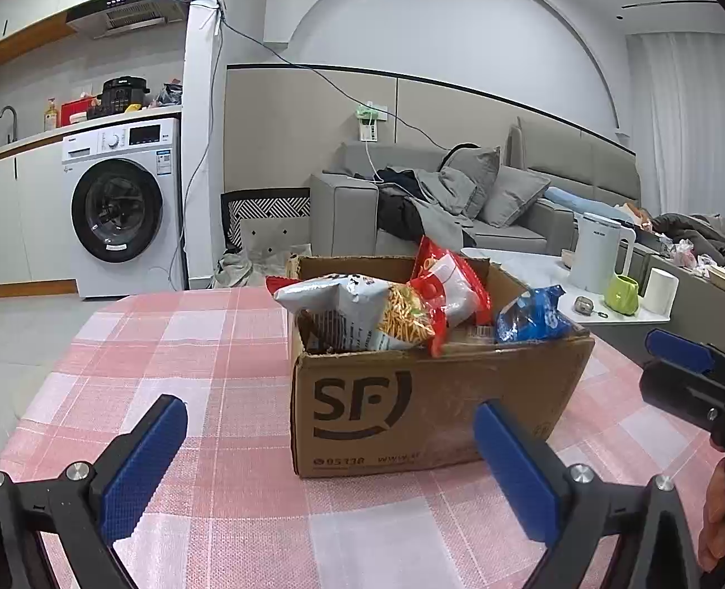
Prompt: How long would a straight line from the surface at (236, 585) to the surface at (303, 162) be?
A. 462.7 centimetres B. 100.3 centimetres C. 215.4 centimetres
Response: C

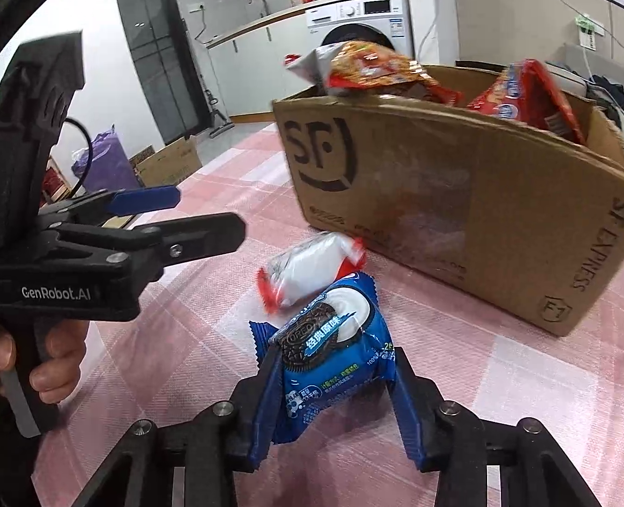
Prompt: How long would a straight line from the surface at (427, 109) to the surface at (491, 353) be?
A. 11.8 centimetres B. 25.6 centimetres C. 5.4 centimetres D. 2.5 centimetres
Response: A

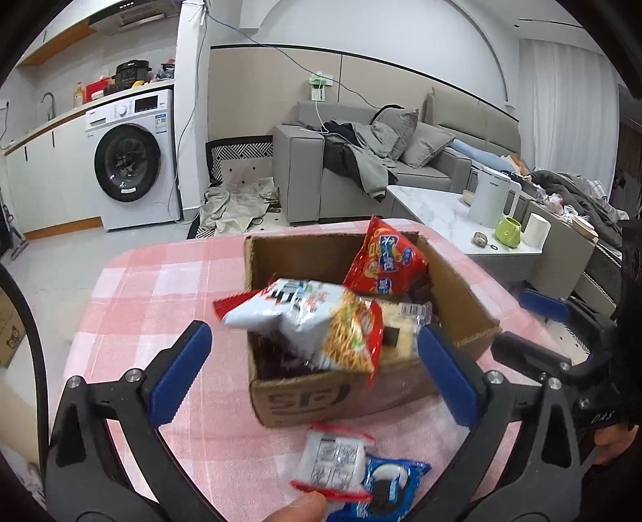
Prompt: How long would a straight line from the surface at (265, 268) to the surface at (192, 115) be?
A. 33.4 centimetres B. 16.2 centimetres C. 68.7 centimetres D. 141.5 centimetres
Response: D

